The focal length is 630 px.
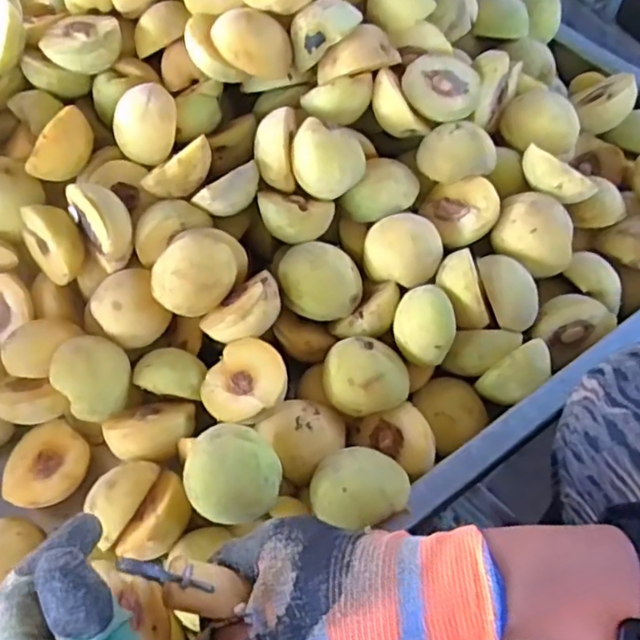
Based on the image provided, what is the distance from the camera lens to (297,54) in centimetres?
48.4

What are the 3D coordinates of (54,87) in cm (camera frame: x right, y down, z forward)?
(-21.8, -19.0, 51.6)

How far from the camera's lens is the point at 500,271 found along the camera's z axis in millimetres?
458

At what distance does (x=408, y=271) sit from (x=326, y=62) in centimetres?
17.4

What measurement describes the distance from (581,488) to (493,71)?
1.100 feet

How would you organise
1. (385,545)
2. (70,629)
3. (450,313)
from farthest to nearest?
1. (450,313)
2. (385,545)
3. (70,629)

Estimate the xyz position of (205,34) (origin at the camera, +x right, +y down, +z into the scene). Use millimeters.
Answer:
(-85, -212, 473)

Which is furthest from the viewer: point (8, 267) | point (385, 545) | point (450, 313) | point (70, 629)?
point (8, 267)

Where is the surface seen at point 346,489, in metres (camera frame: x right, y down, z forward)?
(0.016, 0.103, 0.381)

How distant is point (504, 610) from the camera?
0.26 meters

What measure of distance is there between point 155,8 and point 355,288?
275 mm

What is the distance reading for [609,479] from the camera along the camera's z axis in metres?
0.35

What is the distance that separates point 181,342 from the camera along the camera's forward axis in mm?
492

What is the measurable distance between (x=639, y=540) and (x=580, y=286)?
25.6 centimetres

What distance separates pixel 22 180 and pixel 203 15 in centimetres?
18.9

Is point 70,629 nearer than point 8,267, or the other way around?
point 70,629

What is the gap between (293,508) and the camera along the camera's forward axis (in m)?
0.41

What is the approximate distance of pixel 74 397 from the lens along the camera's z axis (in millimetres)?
432

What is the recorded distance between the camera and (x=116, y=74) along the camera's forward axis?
20.28 inches

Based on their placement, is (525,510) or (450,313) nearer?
(450,313)

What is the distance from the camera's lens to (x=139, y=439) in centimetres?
42.6

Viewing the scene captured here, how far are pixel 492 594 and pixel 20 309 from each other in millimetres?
401

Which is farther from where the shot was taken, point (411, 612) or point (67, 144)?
point (67, 144)
